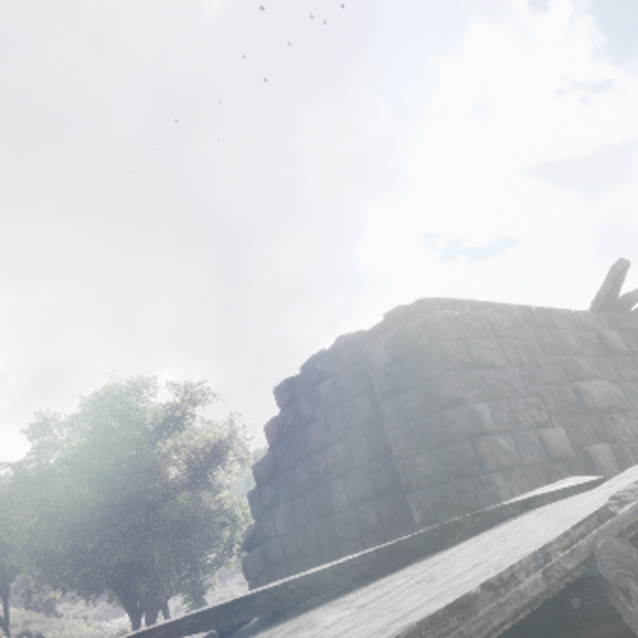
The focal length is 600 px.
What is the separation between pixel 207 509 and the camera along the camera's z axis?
17.0 metres

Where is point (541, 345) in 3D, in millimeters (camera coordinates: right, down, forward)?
(2921, 356, 8713)

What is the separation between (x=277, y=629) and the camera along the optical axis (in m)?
3.03

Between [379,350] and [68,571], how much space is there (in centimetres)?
1466

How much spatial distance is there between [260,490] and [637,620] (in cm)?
892

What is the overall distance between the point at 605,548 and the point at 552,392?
21.6 ft

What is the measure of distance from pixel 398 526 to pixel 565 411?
8.51ft

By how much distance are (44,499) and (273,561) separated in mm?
8798

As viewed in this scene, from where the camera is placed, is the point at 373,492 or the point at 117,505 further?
the point at 117,505

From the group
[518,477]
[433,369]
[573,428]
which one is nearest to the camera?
[518,477]

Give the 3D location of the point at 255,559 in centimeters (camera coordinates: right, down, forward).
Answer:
(-117, 412, 1046)

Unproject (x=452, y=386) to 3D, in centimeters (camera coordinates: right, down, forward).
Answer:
(138, 73, 683)

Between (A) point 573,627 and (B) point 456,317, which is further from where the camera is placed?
(B) point 456,317

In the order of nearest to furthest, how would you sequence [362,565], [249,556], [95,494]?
[362,565] < [249,556] < [95,494]

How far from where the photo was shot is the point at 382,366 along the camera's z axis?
7.69 metres

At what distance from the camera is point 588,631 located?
205cm

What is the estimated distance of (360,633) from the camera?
1.81 metres

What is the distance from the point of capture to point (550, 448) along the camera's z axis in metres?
7.04

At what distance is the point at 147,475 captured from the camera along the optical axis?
17.3m

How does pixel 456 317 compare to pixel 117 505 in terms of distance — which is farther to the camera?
pixel 117 505

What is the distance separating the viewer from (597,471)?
7912 mm

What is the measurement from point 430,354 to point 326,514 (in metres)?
3.36

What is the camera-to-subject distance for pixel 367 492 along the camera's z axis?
330 inches
